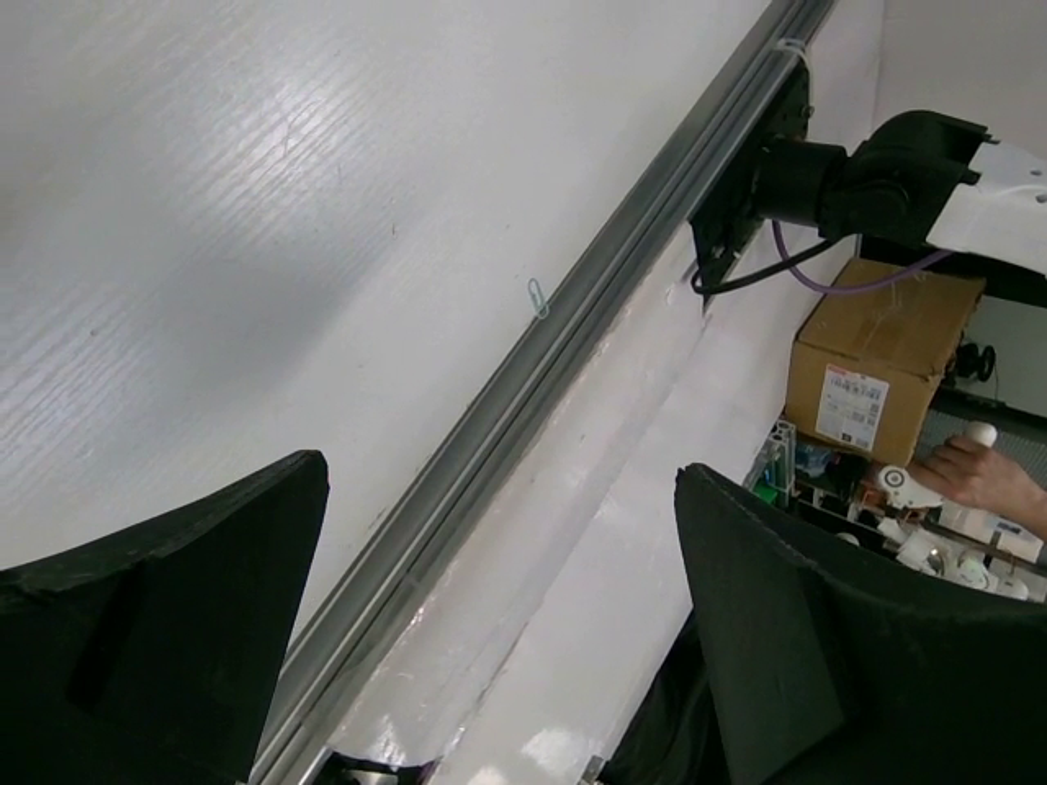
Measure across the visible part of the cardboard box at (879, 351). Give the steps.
Real size ≈ 16.4 cm
Opposite edges: (809, 321), (941, 378)
Size in the image = sqrt((941 - 809)^2 + (378 - 321)^2) = 144 px
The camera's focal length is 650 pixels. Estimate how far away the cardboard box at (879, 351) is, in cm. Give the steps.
Depth = focal length * real size / size in the image = 650 * 16.4 / 144 = 74.0 cm
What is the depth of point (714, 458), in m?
0.728
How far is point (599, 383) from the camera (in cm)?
44.1
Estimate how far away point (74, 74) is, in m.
0.165
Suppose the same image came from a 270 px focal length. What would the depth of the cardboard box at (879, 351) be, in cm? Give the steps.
Depth = focal length * real size / size in the image = 270 * 16.4 / 144 = 30.8 cm
